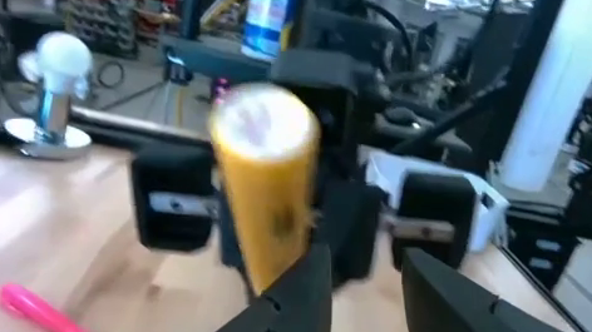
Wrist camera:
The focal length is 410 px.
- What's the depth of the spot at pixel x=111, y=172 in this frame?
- Around 0.559 m
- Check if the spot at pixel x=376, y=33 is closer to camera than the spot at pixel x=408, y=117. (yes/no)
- Yes
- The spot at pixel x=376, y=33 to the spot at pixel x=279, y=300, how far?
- Around 0.234 m
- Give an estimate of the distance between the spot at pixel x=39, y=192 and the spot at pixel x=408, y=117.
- Around 0.833 m
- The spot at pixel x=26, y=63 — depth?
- Around 2.979 m
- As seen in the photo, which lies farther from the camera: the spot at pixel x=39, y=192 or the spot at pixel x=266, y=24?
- The spot at pixel x=266, y=24
